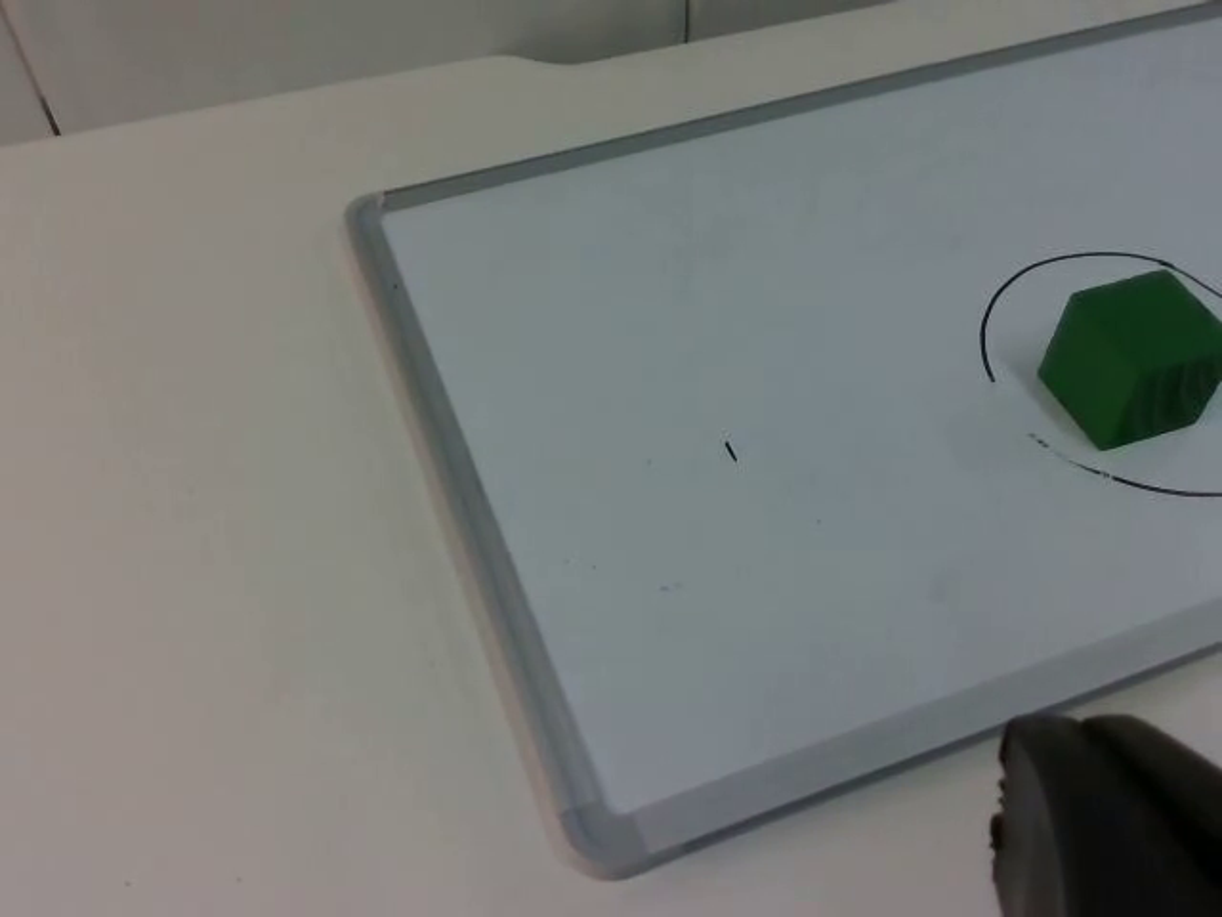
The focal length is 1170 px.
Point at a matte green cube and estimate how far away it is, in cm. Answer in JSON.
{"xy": [1131, 363], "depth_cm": 47.2}
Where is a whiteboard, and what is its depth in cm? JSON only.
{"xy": [787, 549], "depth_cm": 47.2}
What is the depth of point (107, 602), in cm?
46.2
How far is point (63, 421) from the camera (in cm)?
52.7
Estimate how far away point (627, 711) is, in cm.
42.6
